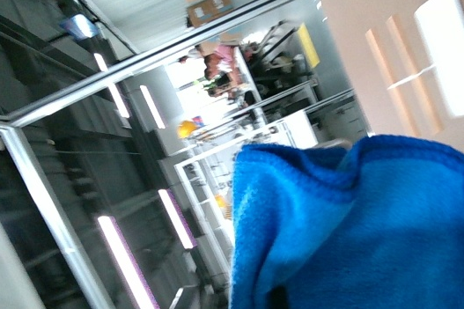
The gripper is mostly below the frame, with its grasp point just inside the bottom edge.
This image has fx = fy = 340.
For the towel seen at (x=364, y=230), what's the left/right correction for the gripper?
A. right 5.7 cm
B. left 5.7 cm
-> A
